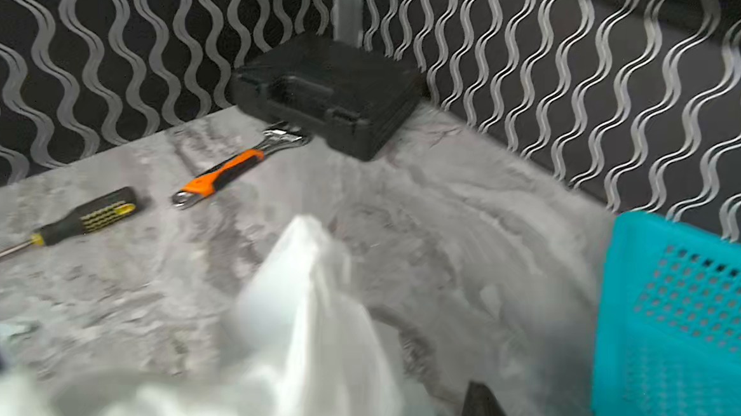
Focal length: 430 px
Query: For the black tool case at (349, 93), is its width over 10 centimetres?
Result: yes
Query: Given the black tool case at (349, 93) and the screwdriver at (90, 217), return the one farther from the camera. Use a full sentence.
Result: Between the black tool case at (349, 93) and the screwdriver at (90, 217), the object deeper in the scene is the black tool case.
